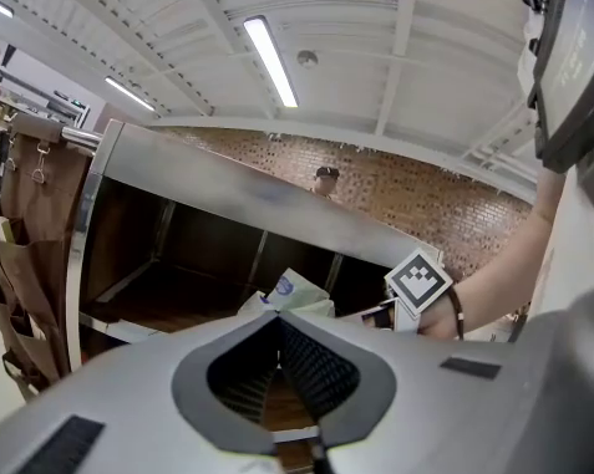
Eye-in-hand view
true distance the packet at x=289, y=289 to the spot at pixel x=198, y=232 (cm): 45.6
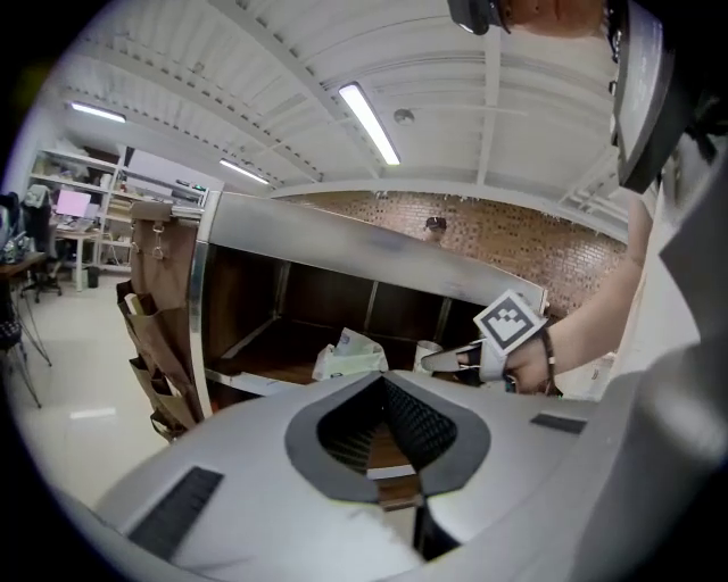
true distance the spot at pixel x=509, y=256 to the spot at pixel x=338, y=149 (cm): 253.8
